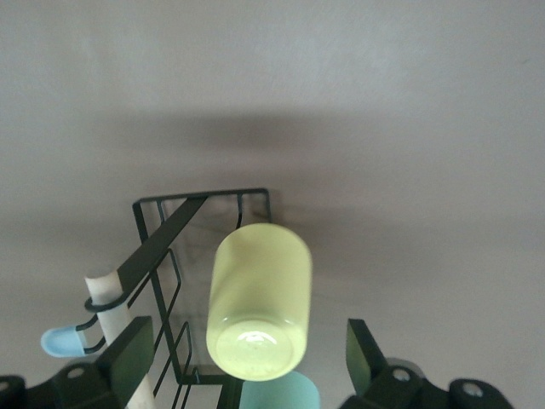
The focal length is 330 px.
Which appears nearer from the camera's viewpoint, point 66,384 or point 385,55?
point 66,384

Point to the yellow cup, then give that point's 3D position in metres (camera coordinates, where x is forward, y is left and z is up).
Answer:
(260,298), at (0.192, 0.008, -0.054)

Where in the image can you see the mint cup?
(281, 395)

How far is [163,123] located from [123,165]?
58 millimetres

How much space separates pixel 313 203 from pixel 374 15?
0.164m

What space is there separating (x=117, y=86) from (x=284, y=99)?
5.88 inches

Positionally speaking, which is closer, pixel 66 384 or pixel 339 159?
pixel 66 384

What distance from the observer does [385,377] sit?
103 millimetres

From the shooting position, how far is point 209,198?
0.319 m

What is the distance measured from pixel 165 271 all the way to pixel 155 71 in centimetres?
19.7

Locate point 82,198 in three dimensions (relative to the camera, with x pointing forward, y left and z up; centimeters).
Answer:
(32.7, 19.2, 0.8)

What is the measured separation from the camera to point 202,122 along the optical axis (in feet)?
0.970

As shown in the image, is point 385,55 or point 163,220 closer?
point 385,55

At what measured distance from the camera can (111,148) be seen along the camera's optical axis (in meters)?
0.308

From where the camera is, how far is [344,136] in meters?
0.292

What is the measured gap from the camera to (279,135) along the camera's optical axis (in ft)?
0.968

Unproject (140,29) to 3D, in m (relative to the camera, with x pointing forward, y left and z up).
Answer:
(0.274, 0.113, 0.148)

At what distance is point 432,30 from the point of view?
0.857 ft

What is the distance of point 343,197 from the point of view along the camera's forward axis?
1.017 ft
